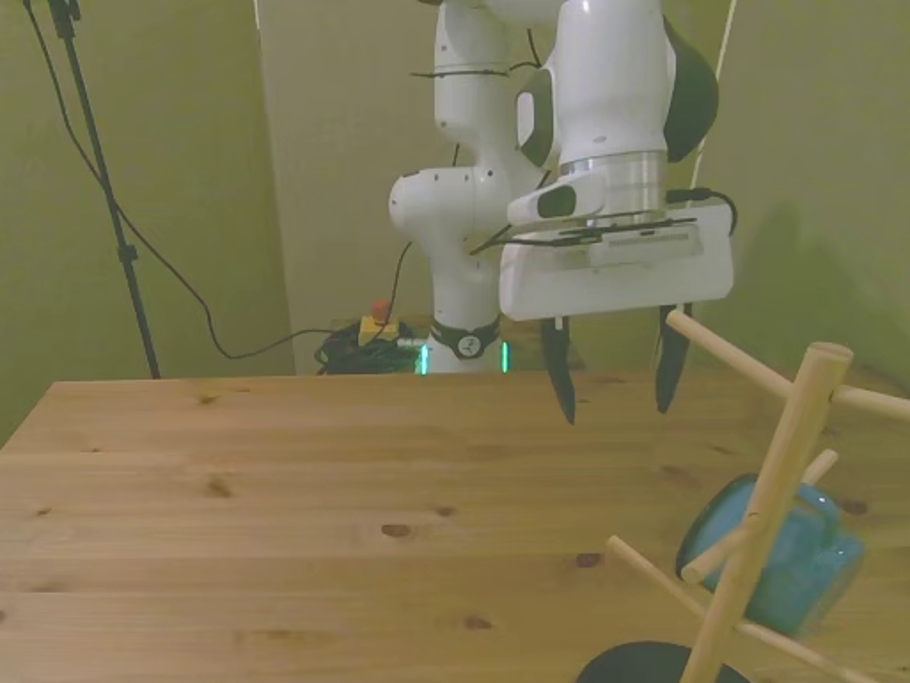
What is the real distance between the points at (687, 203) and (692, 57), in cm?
14.1
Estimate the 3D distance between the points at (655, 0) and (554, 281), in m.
0.222
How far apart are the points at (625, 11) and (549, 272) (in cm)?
19.8
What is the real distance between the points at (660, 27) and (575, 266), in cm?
18.7
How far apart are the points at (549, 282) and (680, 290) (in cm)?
11.4
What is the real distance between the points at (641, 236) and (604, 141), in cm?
8.4
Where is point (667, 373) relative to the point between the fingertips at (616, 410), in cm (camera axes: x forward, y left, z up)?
-1.8, -3.9, 3.3
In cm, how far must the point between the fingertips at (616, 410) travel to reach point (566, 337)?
8.8
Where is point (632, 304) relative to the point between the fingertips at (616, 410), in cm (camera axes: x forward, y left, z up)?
-4.1, 0.1, 9.1
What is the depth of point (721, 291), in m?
0.601
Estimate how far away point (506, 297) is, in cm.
59.5
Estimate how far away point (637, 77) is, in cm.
53.3
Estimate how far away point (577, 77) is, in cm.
54.8
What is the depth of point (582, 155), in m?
0.561
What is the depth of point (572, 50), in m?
0.548
